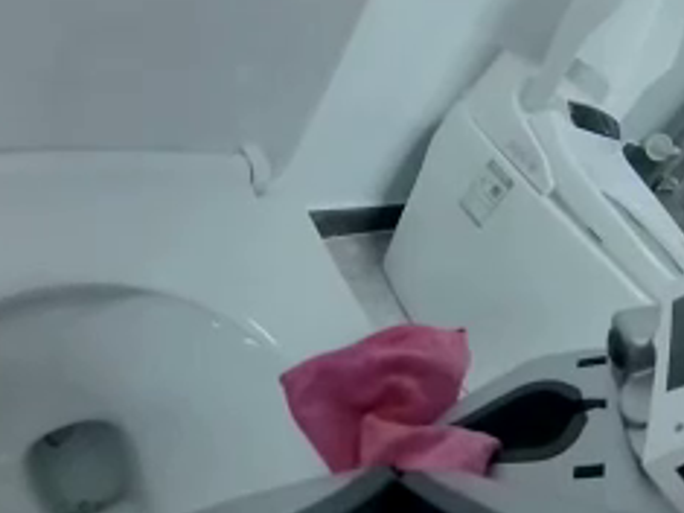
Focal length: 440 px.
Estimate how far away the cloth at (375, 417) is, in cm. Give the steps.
Physical size: about 9.2 cm
Opposite edges: (305, 438), (462, 392)
Apparent size = sqrt((462 - 305)^2 + (438 - 392)^2) = 164 px
Depth = focal length * physical size / apparent size = 440 * 9.2 / 164 = 24.7 cm
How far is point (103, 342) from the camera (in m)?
0.30
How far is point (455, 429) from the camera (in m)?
0.20
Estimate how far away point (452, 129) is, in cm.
82.4
